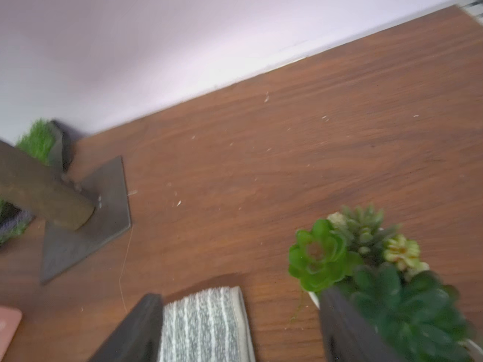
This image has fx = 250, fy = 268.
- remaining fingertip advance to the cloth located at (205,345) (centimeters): 7.5
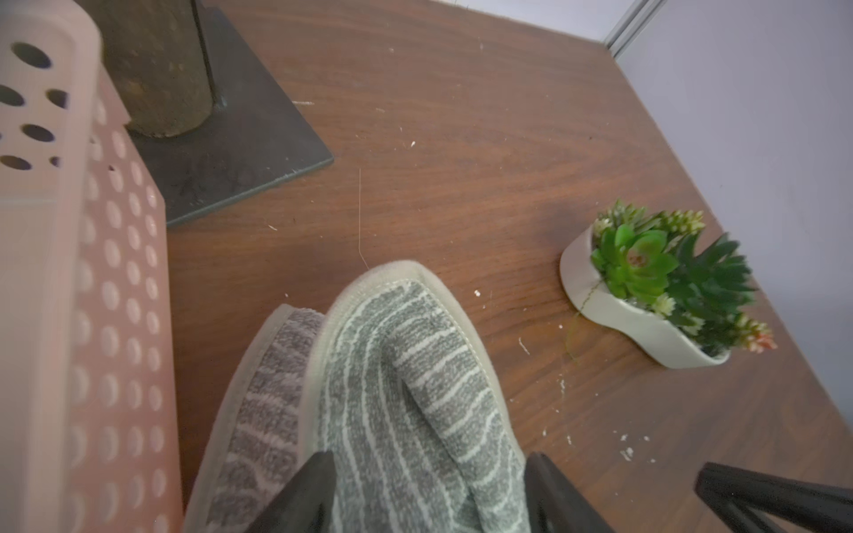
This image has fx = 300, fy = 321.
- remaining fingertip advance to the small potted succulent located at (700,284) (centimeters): 15.3
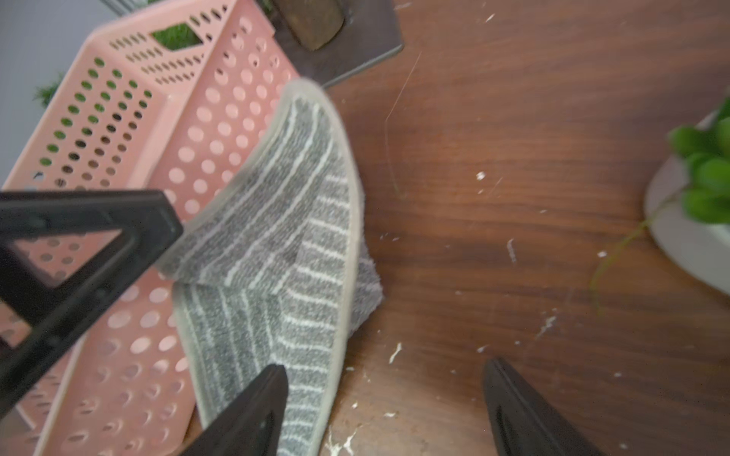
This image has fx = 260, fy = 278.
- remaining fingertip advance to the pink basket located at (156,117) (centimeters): 30.8
